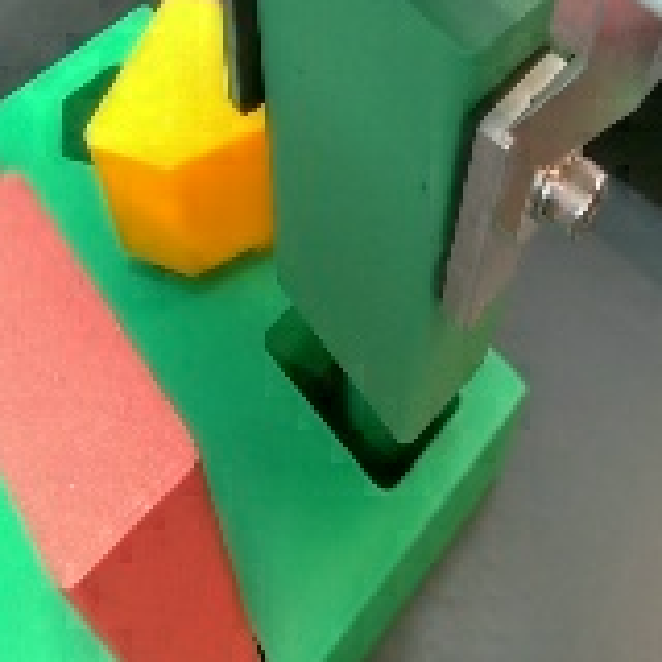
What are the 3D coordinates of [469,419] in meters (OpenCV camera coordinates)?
(0.045, 0.021, 0.211)

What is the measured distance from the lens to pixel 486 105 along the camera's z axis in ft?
0.362

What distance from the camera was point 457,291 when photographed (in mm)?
135

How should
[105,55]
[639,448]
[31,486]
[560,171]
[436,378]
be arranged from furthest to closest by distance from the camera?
1. [105,55]
2. [639,448]
3. [436,378]
4. [560,171]
5. [31,486]

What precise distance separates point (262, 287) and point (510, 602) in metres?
0.123

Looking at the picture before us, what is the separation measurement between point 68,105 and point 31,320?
20.3cm

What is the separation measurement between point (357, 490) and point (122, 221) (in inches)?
4.04

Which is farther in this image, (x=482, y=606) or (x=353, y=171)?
(x=482, y=606)

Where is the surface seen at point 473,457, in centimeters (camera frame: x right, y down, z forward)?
(4.5, 3.0, 20.6)

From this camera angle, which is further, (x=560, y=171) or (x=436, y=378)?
(x=436, y=378)

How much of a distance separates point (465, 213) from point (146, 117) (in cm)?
12.0

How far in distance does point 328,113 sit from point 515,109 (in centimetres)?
4.8

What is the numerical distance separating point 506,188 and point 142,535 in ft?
0.238

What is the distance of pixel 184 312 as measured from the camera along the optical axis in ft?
0.758

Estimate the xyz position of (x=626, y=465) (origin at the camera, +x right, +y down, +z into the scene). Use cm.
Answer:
(11.6, 4.0, 25.7)

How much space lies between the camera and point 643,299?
0.953 ft

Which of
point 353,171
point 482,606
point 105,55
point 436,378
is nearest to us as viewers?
point 353,171

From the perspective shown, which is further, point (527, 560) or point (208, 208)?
point (527, 560)

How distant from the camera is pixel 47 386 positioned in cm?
10.2

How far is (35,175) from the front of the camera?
0.263 metres

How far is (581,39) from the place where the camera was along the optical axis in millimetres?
95

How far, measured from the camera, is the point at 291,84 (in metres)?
0.147

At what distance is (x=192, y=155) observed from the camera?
19.4 cm
